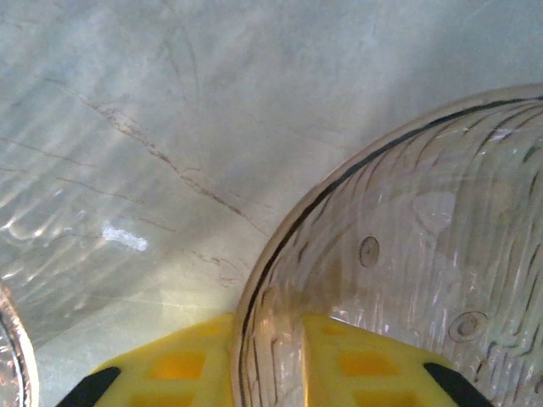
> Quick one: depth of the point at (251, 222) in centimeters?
8.1 cm
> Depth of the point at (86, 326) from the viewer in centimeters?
8.9 cm
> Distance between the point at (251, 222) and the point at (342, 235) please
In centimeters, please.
2.4 cm
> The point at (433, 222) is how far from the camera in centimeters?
8.6 cm
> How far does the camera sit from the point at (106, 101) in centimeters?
6.7 cm
